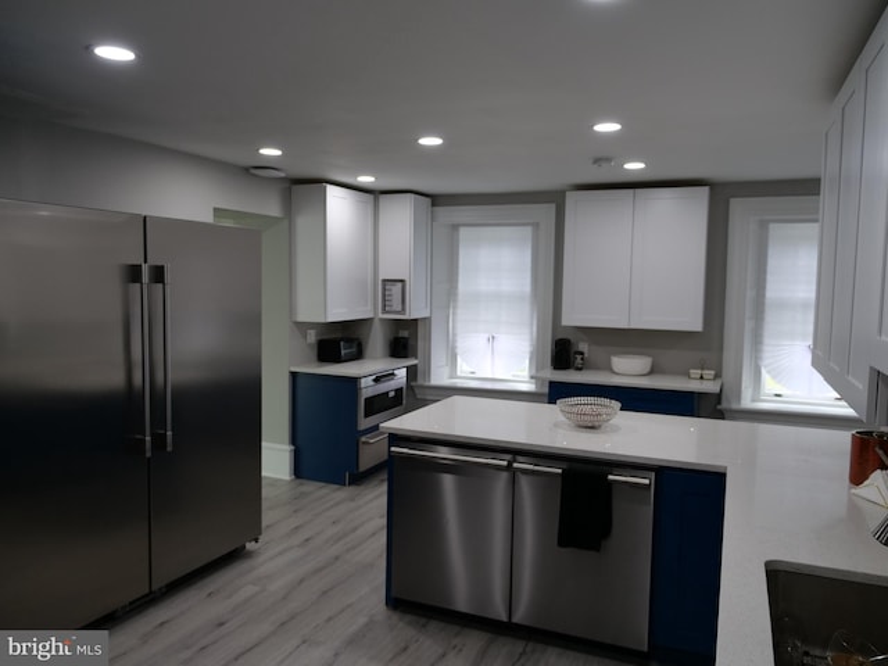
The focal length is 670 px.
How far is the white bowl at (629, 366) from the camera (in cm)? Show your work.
Endpoints: (610, 365), (652, 365)
True size ≈ 31.8 cm
Apparent size = 652 - 610 = 42 px
Distance = focal length * true size / apparent size = 670 * 31.8 / 42 = 507.3 cm
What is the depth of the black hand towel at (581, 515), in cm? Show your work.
Endpoints: (588, 470), (583, 550)
True size ≈ 32.8 cm
Apparent size = sqrt((588 - 583)^2 + (550 - 470)^2) = 80 px
Distance = focal length * true size / apparent size = 670 * 32.8 / 80 = 274.7 cm
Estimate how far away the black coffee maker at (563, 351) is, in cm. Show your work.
Endpoints: (563, 337), (561, 370)
True size ≈ 26.6 cm
Apparent size = sqrt((563 - 561)^2 + (370 - 337)^2) = 33 px
Distance = focal length * true size / apparent size = 670 * 26.6 / 33 = 540.1 cm
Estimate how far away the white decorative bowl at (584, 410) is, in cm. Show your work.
Endpoints: (556, 406), (620, 406)
True size ≈ 29.1 cm
Apparent size = 620 - 556 = 64 px
Distance = focal length * true size / apparent size = 670 * 29.1 / 64 = 304.6 cm
